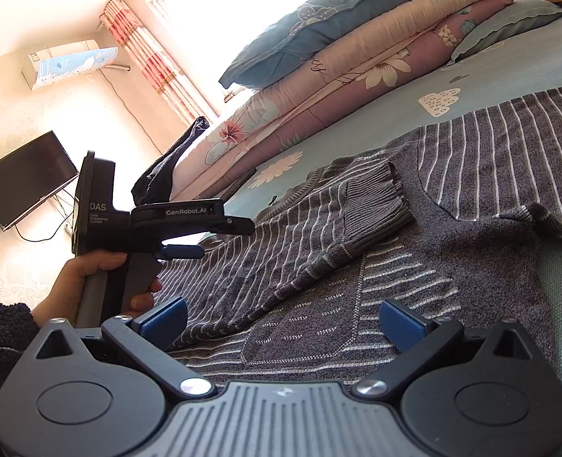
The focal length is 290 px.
Distance between the spot at pixel (x=519, y=252) and the spot at pixel (x=502, y=409) please
In cm, please.
10.0 cm
Distance between the spot at pixel (x=369, y=221) and the spot at pixel (x=64, y=204) please
In cm, please.
215.4 cm
Distance between the spot at pixel (x=348, y=8) and the spot at pixel (x=142, y=183) please
In cm, please.
87.0 cm
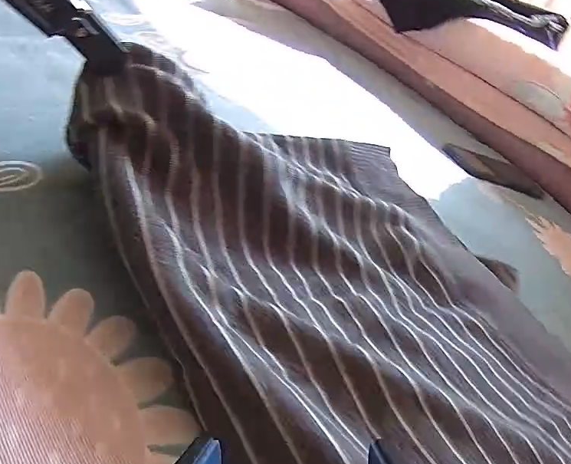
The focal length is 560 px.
Distance between the spot at pixel (x=351, y=199) and the spot at pixel (x=103, y=12) please
In cm, please.
43.6 cm
Distance between the spot at pixel (x=446, y=11) and the spot at pixel (x=211, y=357) please
In cm, please.
85.0 cm
Distance between the spot at pixel (x=291, y=346) and the spot at pixel (x=507, y=256) please
In cm, please.
32.7 cm
